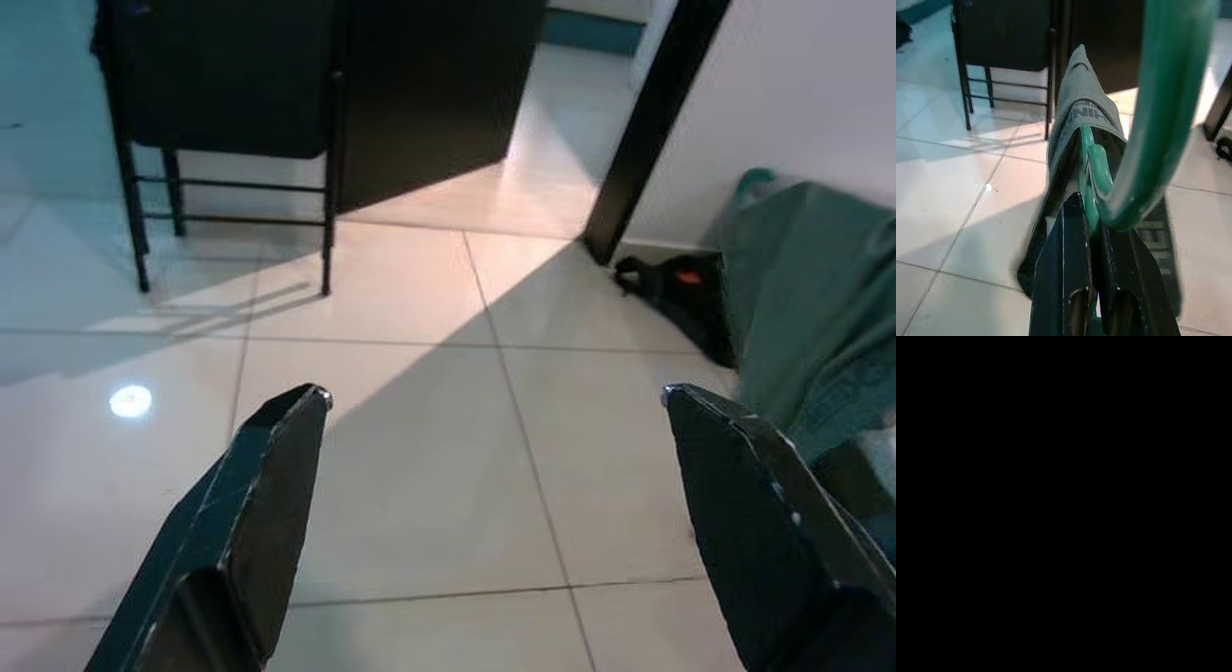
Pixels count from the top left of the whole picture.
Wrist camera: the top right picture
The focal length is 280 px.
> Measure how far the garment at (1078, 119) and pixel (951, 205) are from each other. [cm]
Approximately 95.4 centimetres.
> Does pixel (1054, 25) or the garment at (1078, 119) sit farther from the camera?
Pixel (1054, 25), by depth.
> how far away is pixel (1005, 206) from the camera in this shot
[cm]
About 100.1 centimetres from the camera.
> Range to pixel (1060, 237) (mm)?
Close to 76 millimetres.
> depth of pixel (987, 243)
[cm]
90.1 centimetres from the camera.
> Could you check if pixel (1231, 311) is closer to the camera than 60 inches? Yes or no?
yes
